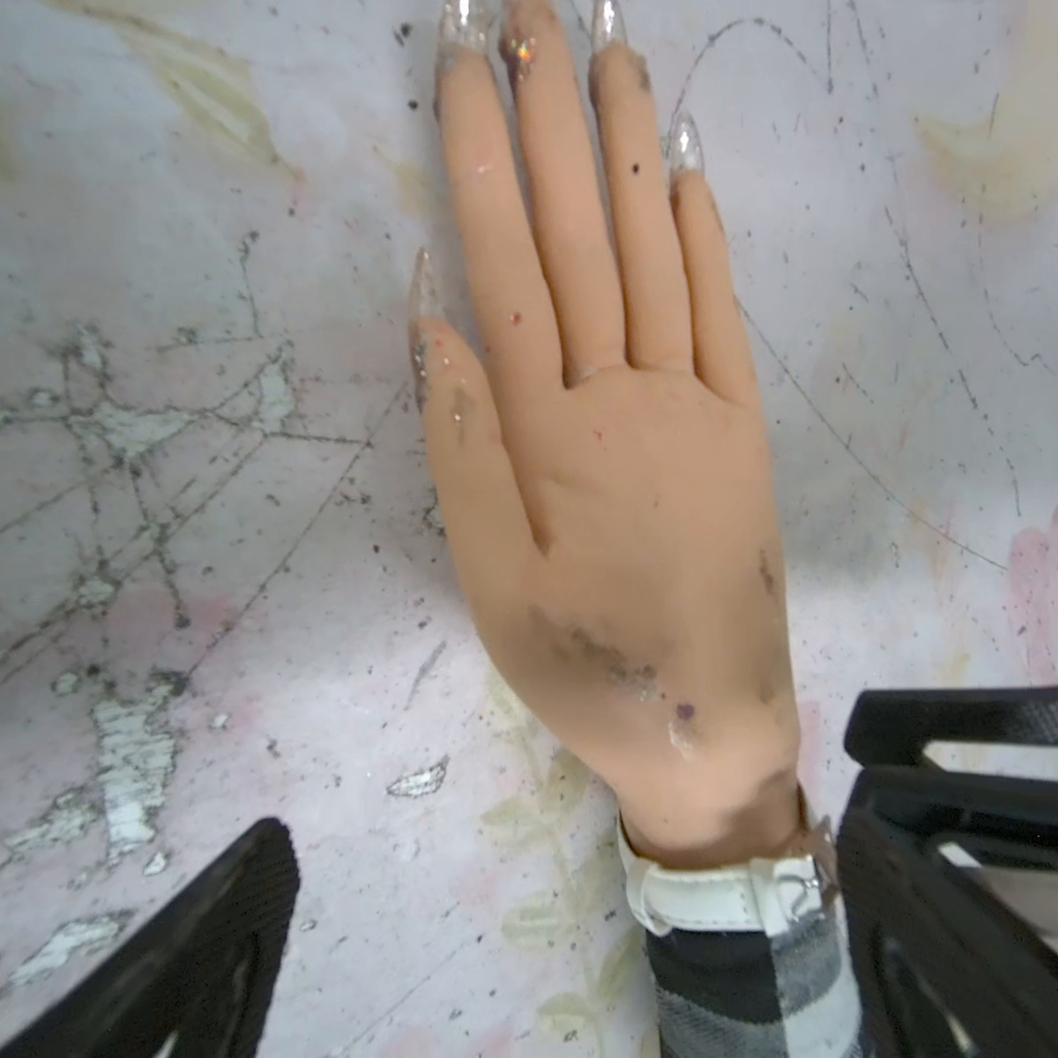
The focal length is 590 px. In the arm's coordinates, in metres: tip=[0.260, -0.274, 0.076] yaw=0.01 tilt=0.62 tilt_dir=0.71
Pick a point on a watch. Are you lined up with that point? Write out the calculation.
Watch: pixel (762, 894)
Going straight down, the gripper lands at: (447, 713)
Error right in the image ≈ 0.061 m
Error up in the image ≈ -0.037 m
Image right, in the arm's axes = (cos(yaw), sin(yaw)) = (cos(0.01), sin(0.01)) = (1.000, 0.010)
Image up, in the arm's axes = (-sin(yaw), cos(yaw)) = (-0.010, 1.000)
Move = error right * image right + error up * image up = 0.061 * (1.000, 0.010) + (-0.037) * (-0.010, 1.000) = (0.061, -0.036) m
New position = tip + move = (0.260, -0.274) + (0.061, -0.036) = (0.321, -0.310) m
Distance to move = sqrt(0.061^2 + (-0.036)^2) = 0.071 m
Lined up (within 0.02 m)? 0.071 >= 0.02, so no
